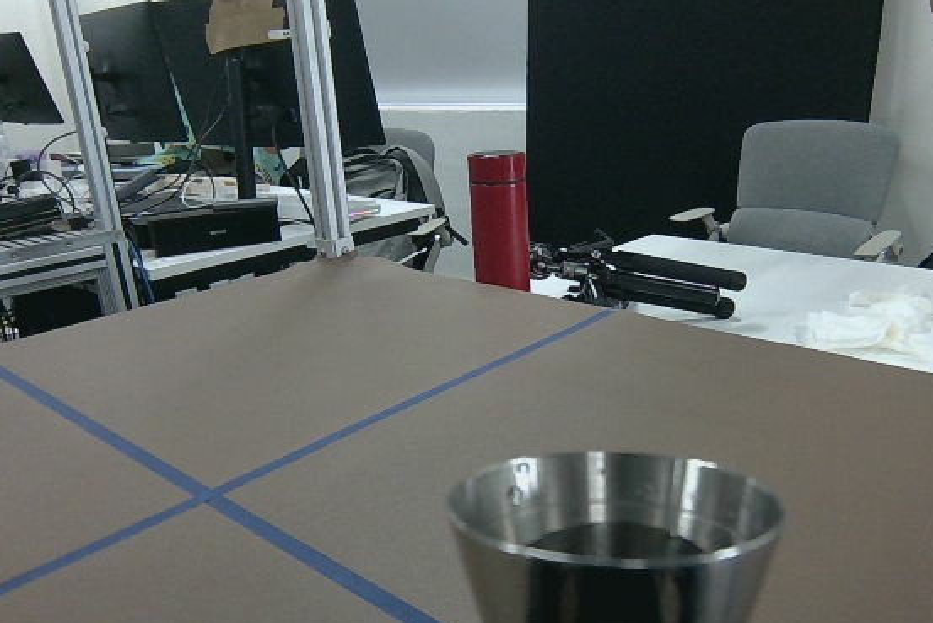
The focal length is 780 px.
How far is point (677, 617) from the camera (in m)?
0.166
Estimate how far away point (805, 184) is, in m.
2.169
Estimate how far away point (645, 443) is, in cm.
47.6
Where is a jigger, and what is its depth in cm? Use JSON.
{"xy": [616, 568], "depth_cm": 16.1}
